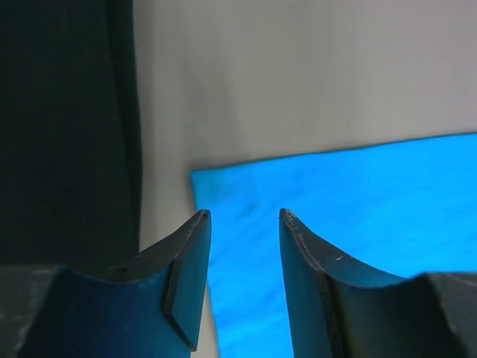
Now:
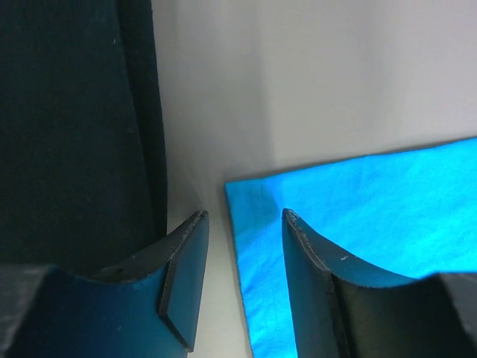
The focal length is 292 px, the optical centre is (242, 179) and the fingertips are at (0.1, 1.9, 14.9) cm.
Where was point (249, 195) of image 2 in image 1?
[211, 183]
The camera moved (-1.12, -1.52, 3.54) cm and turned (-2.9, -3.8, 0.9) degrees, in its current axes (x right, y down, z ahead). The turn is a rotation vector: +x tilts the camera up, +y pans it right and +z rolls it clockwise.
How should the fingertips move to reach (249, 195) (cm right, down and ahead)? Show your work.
Same point in image 1: (211, 183)
Lens distortion: small
With the camera's turn undone = (211, 183) rotated by (2.9, 3.8, -0.9) degrees = (230, 169)
Disparity in y = 169 - 195 = -26 px
Pixels from centre = 169 - 179 = -10 px
Depth = (focal length * move down - pixels from centre * move ahead) / disparity = (292 * (-1.52) - (-10) * 3.54) / (-26) = (-443.84 - (-35.4)) / (-26) = -408.44 / (-26) = 15.7 cm
Right of the camera = (x - centre x) * depth / focal length = (249 - 242) * 15.7 / 292 = 0.4 cm
Down from the camera = (y - centre y) * depth / focal length = (195 - 179) * 15.7 / 292 = 0.9 cm
Offset = (right, down, depth) - fingertips = (0.4, 0.9, 15.7) - (0.1, 1.9, 14.9) = (0.3, -1.0, 0.8) cm
Would the fingertips close on that exact spot? maybe
